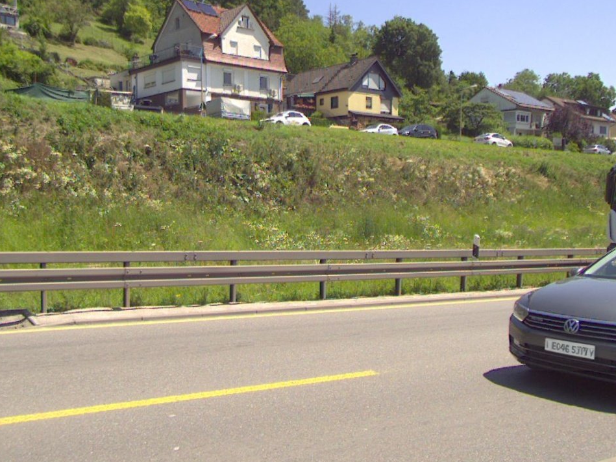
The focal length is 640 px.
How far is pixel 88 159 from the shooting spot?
906 inches

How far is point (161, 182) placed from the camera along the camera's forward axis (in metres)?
23.7

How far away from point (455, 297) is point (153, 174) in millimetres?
14867

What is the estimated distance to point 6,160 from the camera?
1949 cm

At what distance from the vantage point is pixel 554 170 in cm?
5331

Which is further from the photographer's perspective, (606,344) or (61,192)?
(61,192)

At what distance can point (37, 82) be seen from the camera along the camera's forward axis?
140 ft

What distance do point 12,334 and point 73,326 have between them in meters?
0.82

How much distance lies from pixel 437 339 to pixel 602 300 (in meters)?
2.09

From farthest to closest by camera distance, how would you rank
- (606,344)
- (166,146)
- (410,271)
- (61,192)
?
(166,146)
(61,192)
(410,271)
(606,344)

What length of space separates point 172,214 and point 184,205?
2.72 meters

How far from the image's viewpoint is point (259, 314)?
9879mm

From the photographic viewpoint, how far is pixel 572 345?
6990 mm

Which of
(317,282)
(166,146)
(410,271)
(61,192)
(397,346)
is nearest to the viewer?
(397,346)

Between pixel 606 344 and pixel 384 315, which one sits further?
pixel 384 315

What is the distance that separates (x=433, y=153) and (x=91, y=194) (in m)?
30.0

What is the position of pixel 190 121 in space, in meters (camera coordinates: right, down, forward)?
(-5.61, -5.02, 29.98)

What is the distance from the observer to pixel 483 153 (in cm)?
5148

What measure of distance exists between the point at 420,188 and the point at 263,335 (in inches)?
1198

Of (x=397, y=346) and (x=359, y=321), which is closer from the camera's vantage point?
(x=397, y=346)

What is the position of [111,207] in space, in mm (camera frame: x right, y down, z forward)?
(-6231, -705, 19596)

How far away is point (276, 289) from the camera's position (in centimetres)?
1228

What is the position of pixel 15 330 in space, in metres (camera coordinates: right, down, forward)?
(-3.64, 1.20, 7.61)
